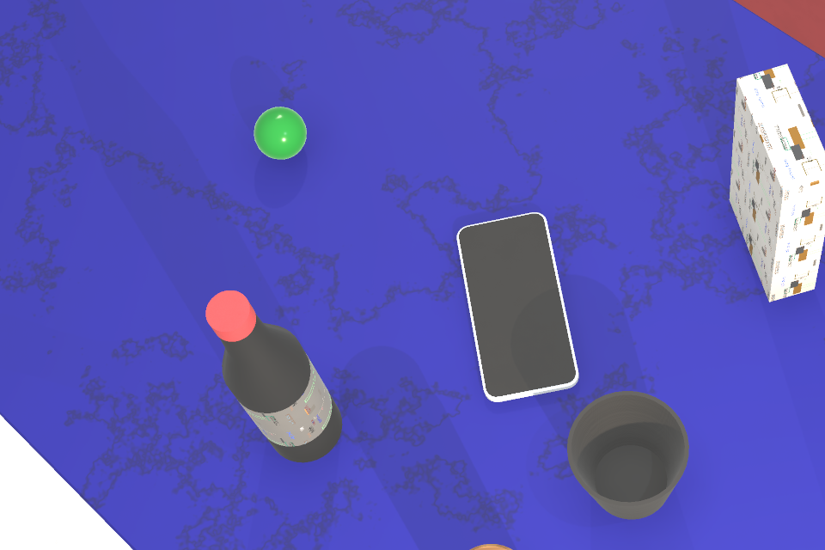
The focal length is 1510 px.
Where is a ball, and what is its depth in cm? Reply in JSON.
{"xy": [280, 132], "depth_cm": 127.6}
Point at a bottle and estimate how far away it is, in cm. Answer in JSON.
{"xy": [274, 381], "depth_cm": 105.7}
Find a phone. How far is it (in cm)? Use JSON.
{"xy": [516, 308], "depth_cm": 120.9}
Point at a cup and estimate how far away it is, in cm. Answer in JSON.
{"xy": [628, 452], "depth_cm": 114.9}
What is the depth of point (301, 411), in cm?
110.6
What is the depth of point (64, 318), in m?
1.28
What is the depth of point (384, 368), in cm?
121.5
